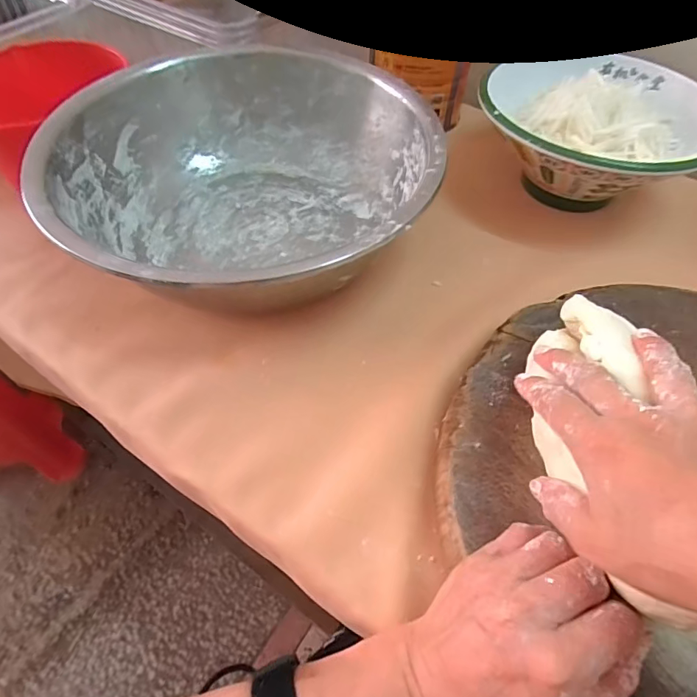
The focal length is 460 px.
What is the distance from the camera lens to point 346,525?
0.998ft

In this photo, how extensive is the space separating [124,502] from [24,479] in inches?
9.01

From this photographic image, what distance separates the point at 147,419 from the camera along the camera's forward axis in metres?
0.35

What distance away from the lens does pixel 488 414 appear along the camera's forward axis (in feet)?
1.03

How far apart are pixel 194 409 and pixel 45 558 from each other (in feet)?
2.86

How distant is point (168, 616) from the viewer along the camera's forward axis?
35.10 inches

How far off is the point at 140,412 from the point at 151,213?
0.24 m

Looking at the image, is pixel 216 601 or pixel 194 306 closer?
pixel 194 306

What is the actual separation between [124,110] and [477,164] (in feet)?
1.31

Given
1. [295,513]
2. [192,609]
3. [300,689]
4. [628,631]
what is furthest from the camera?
[192,609]

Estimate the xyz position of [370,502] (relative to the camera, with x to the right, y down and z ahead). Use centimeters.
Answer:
(1.5, 10.6, 31.4)

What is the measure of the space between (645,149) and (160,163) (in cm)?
49.1

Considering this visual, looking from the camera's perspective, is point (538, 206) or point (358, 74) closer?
point (358, 74)

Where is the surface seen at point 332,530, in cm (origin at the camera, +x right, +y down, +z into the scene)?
(-1.0, 12.0, 30.1)

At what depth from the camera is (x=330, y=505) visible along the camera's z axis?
31.1 centimetres

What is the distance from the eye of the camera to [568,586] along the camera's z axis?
209mm

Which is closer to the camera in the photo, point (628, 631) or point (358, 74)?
point (628, 631)

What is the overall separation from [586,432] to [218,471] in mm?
237

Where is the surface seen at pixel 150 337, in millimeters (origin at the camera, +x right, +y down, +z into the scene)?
(-168, -10, 388)

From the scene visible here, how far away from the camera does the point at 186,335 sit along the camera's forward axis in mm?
392

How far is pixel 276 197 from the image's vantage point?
1.675 ft

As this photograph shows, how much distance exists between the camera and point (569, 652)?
19.0 cm

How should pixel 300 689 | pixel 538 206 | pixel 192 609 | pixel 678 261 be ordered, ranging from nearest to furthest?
pixel 300 689 < pixel 678 261 < pixel 538 206 < pixel 192 609
